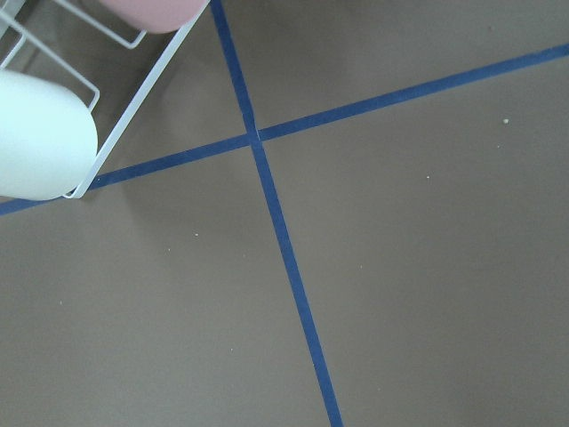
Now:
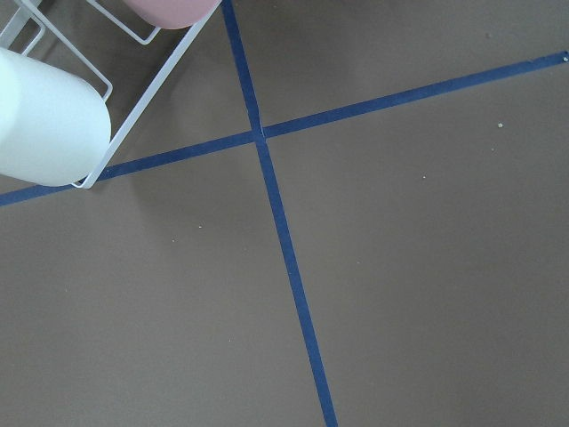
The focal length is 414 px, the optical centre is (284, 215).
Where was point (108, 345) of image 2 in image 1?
[106, 359]
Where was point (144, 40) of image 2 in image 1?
[130, 44]
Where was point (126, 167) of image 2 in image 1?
[117, 175]
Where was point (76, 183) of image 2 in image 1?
[67, 194]
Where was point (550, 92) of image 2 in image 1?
[556, 85]
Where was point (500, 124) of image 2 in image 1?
[505, 120]
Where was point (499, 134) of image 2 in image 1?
[505, 131]
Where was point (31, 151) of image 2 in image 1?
[12, 170]
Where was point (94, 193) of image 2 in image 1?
[86, 203]
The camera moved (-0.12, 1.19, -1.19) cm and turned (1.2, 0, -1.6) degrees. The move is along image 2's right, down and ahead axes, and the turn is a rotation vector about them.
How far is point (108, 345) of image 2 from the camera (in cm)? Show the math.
In image 1: (106, 359)
Lens distortion: small
With the camera's turn undone = (106, 359) rotated by (-1.2, 0, 1.6) degrees = (101, 364)
Parallax in y = 364 - 345 = 19 px
Pixels from centre = 364 - 215 = 149 px
Depth = (focal length * move down - pixels from centre * move ahead) / parallax = (414 * 1.19 - 149 * (-1.19)) / 19 = (492.66 - (-177.31)) / 19 = 669.97 / 19 = 35.3 cm
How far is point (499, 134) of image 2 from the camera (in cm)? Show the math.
In image 1: (505, 131)
Lens distortion: small
With the camera's turn undone = (505, 131) rotated by (-1.2, 0, 1.6) degrees = (506, 146)
Parallax in y = 146 - 134 = 12 px
Pixels from centre = 146 - 215 = -69 px
Depth = (focal length * move down - pixels from centre * move ahead) / parallax = (414 * 1.19 - (-69) * (-1.19)) / 12 = (492.66 - 82.11) / 12 = 410.55 / 12 = 34.2 cm
